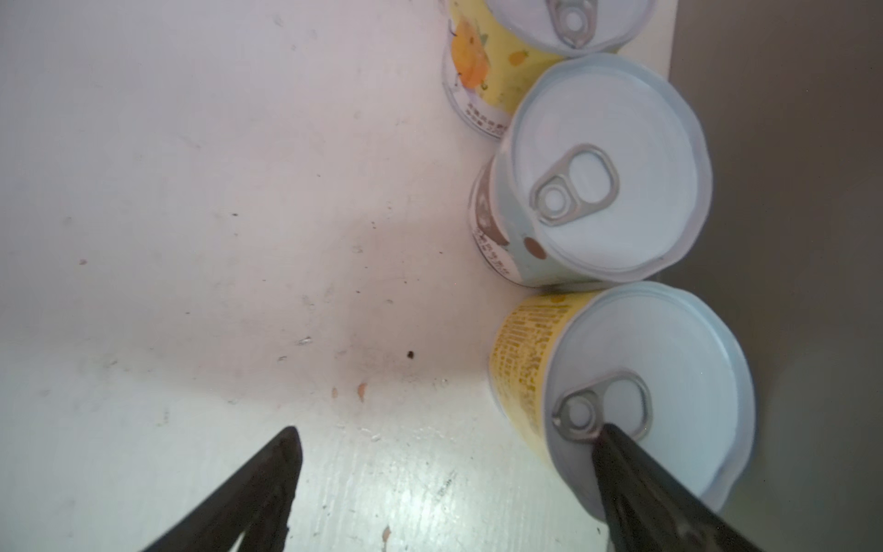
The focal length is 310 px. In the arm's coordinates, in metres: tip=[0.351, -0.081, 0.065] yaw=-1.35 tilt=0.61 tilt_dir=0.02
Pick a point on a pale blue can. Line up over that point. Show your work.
Pale blue can: at (606, 168)
Going straight down, the gripper lands at: (425, 398)
Gap right in the picture: about 0.057 m
Gap up in the picture: about 0.085 m
Picture right, in the arm's axes = (cos(yaw), sin(yaw)) = (cos(-1.35), sin(-1.35)) = (0.219, -0.976)
Picture up, in the arm's axes = (-sin(yaw), cos(yaw)) = (0.976, 0.219)
Move = gap right * picture right + gap up * picture up = 0.057 * (0.219, -0.976) + 0.085 * (0.976, 0.219) = (0.095, -0.037) m
Target = tip + move = (0.351, -0.081) + (0.095, -0.037) = (0.446, -0.118) m
Distance to move = sqrt(0.095^2 + (-0.037)^2) = 0.102 m
Lined up before moving (within 0.02 m)? 0.102 >= 0.02, so no
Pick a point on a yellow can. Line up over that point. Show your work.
Yellow can: at (650, 392)
Going straight down, the gripper lands at: (425, 398)
Gap right in the picture: about 0.070 m
Gap up in the picture: about 0.014 m
Picture right, in the arm's axes = (cos(yaw), sin(yaw)) = (cos(-1.35), sin(-1.35)) = (0.219, -0.976)
Picture up, in the arm's axes = (-sin(yaw), cos(yaw)) = (0.976, 0.219)
Move = gap right * picture right + gap up * picture up = 0.070 * (0.219, -0.976) + 0.014 * (0.976, 0.219) = (0.029, -0.065) m
Target = tip + move = (0.351, -0.081) + (0.029, -0.065) = (0.380, -0.146) m
Distance to move = sqrt(0.029^2 + (-0.065)^2) = 0.071 m
Lined up before moving (within 0.02 m)? 0.071 >= 0.02, so no
